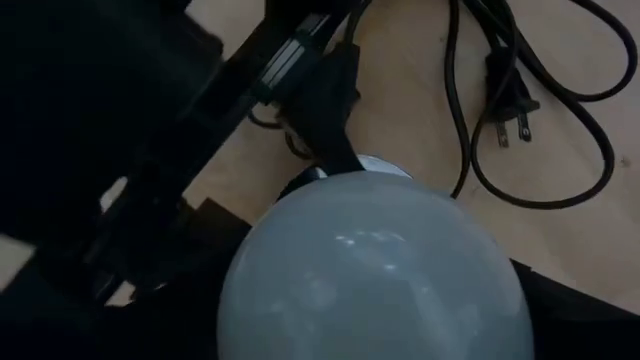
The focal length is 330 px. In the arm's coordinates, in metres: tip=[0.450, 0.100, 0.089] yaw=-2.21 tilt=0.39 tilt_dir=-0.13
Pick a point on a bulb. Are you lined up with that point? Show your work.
Bulb: at (375, 270)
Spot straight below the gripper: (354, 237)
Offset right in the picture ~ 0.008 m
Offset up in the picture ~ 0.002 m
Picture right, in the arm's axes = (cos(yaw), sin(yaw)) = (cos(-2.21), sin(-2.21)) = (-0.597, -0.803)
Picture up, in the arm's axes = (-sin(yaw), cos(yaw)) = (0.803, -0.597)
Move = offset right * picture right + offset up * picture up = 0.008 * (-0.597, -0.803) + 0.002 * (0.803, -0.597) = (-0.003, -0.008) m
Goal = tip + move = (0.450, 0.100) + (-0.003, -0.008) = (0.447, 0.092) m
Distance to move = sqrt((-0.003)**2 + (-0.008)**2) = 0.009 m
Lined up (within 0.02 m)? 0.009 < 0.02, so yes
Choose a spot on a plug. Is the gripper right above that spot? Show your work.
Plug: at (521, 99)
Spot straight below the gripper: (354, 237)
Offset right in the picture ~ 0.083 m
Offset up in the picture ~ 0.061 m
Picture right, in the arm's axes = (cos(yaw), sin(yaw)) = (cos(-2.21), sin(-2.21)) = (-0.597, -0.803)
Picture up, in the arm's axes = (-sin(yaw), cos(yaw)) = (0.803, -0.597)
Move = offset right * picture right + offset up * picture up = 0.083 * (-0.597, -0.803) + 0.061 * (0.803, -0.597) = (-0.001, -0.103) m
Goal = tip + move = (0.450, 0.100) + (-0.001, -0.103) = (0.449, -0.003) m
Distance to move = sqrt((-0.001)**2 + (-0.103)**2) = 0.103 m
Lined up (within 0.02 m)? 0.103 >= 0.02, so no
